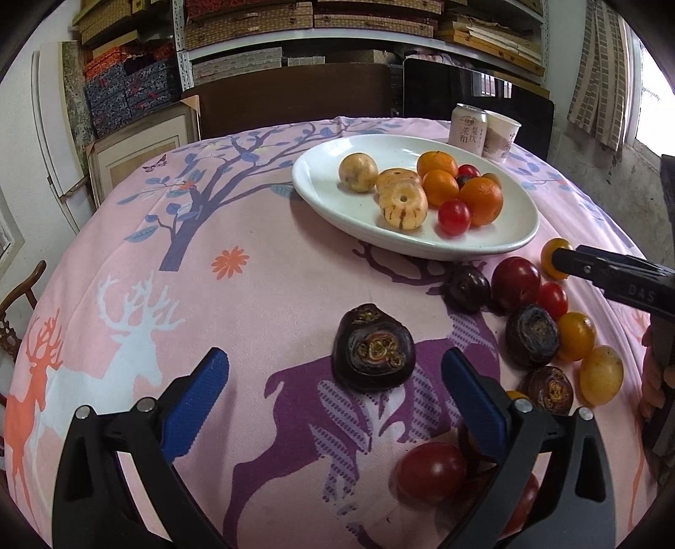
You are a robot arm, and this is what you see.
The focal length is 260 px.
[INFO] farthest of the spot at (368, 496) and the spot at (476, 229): The spot at (476, 229).
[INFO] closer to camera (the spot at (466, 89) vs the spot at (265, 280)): The spot at (265, 280).
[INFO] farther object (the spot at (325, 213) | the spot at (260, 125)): The spot at (260, 125).
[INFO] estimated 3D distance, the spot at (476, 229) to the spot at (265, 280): 18.8 cm.
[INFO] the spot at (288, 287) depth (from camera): 17.7 cm.
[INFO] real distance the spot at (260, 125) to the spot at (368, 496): 115.6 cm.
